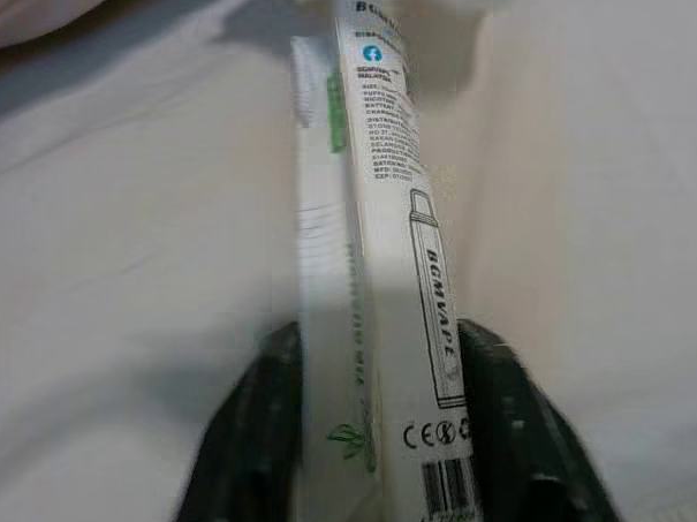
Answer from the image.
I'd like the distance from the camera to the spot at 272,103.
5.3 in
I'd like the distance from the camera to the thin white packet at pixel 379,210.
4.0 in
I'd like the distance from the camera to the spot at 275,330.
4.1 in
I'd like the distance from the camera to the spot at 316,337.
3.9 in
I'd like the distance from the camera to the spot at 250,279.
4.5 in
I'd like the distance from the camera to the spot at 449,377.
3.3 in
